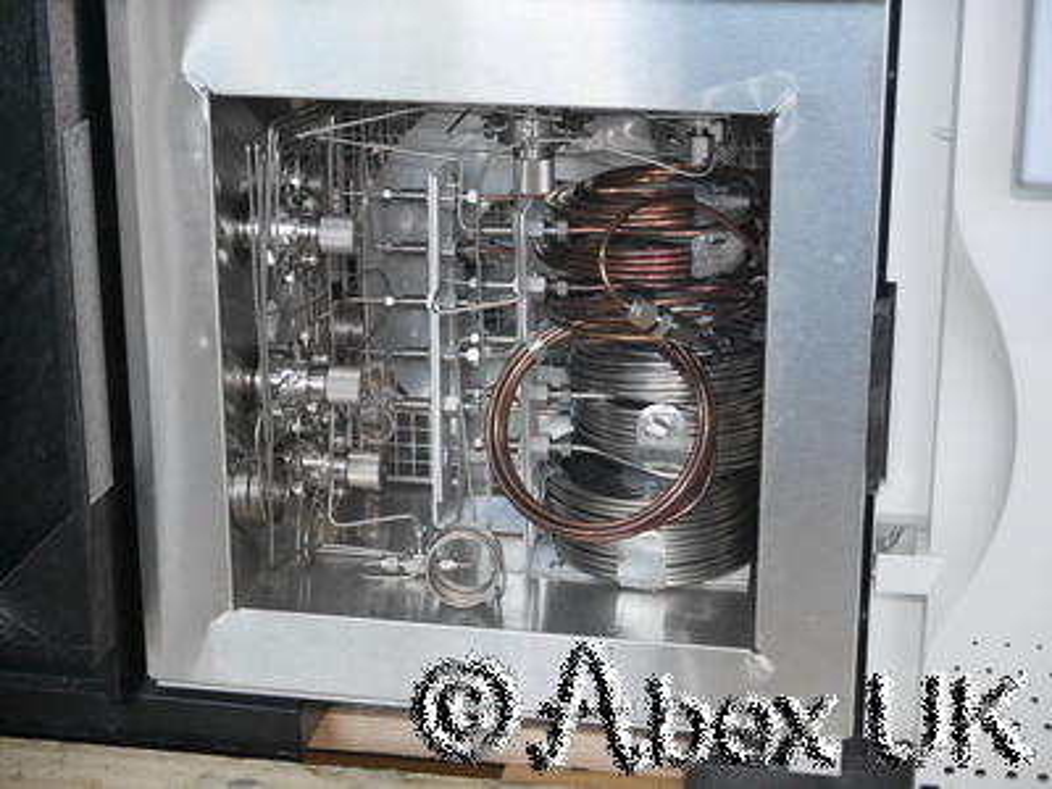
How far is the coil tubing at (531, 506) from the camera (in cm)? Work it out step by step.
Endpoints: (484, 433), (716, 433)
Physical size: about 11.7 cm
Size in the image = 716 - 484 = 232 px
Focal length: about 2130 px
Depth = focal length * physical size / size in the image = 2130 * 11.7 / 232 = 107.4 cm
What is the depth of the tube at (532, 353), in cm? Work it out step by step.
Endpoints: (484, 433), (716, 433)
Physical size: about 11.8 cm
Size in the image = 716 - 484 = 232 px
Depth = focal length * physical size / size in the image = 2130 * 11.8 / 232 = 108.3 cm
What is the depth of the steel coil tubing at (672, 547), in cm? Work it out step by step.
Endpoints: (544, 497), (757, 516)
Physical size: about 11.7 cm
Size in the image = sqrt((757 - 544)^2 + (516 - 497)^2) = 214 px
Depth = focal length * physical size / size in the image = 2130 * 11.7 / 214 = 116.5 cm
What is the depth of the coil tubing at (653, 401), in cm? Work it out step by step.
Endpoints: (572, 408), (761, 414)
Physical size: about 10.2 cm
Size in the image = sqrt((761 - 572)^2 + (414 - 408)^2) = 189 px
Depth = focal length * physical size / size in the image = 2130 * 10.2 / 189 = 115.0 cm
